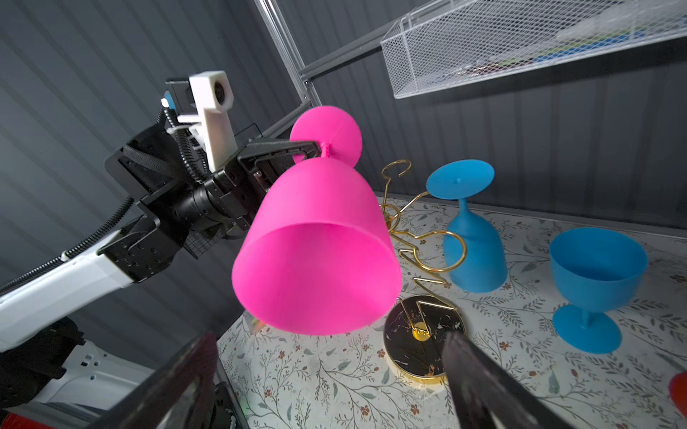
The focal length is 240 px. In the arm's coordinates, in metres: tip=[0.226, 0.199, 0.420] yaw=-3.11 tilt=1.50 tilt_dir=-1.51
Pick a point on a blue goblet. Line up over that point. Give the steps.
Blue goblet: pixel (599, 261)
Spot straight below the gripper: below the picture
Gap right in the picture ~ 0.284 m
Gap up in the picture ~ 0.192 m
Picture right, in the arm's axes = (cos(yaw), sin(yaw)) = (cos(-3.11), sin(-3.11)) = (-1.000, -0.032)
Picture up, in the arm's axes = (-sin(yaw), cos(yaw)) = (0.032, -1.000)
Move = gap right * picture right + gap up * picture up = 0.284 * (-1.000, -0.032) + 0.192 * (0.032, -1.000) = (-0.278, -0.201) m
New position = tip + move = (0.226, 0.199) + (-0.278, -0.201) = (-0.052, -0.002) m
Distance to move = sqrt((-0.278)**2 + (-0.201)**2) = 0.343 m
Lined up before the move (within 0.02 m)? 0.343 >= 0.02, so no
